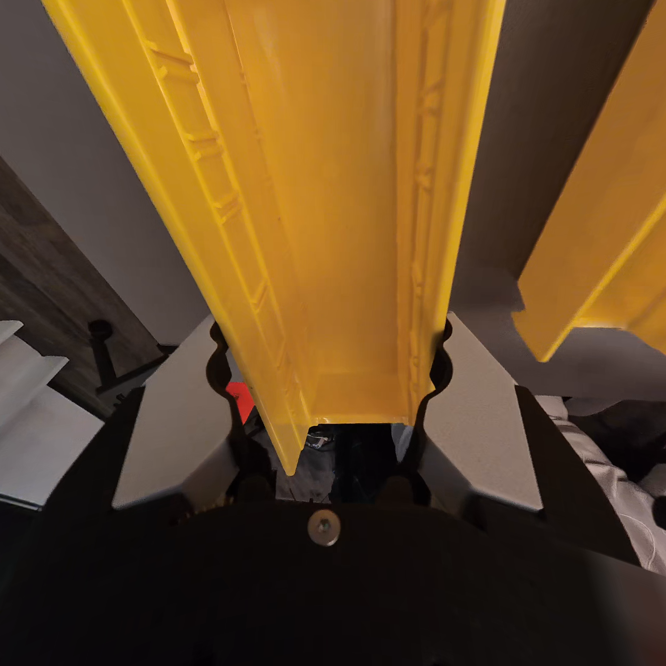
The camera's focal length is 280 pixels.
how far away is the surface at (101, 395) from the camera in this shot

1.206 metres

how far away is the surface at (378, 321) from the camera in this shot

0.239 metres

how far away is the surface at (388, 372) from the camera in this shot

0.263 metres

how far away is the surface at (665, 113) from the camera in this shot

0.138 metres

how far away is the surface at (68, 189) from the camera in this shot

0.267 metres

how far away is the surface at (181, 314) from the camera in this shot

0.382 metres

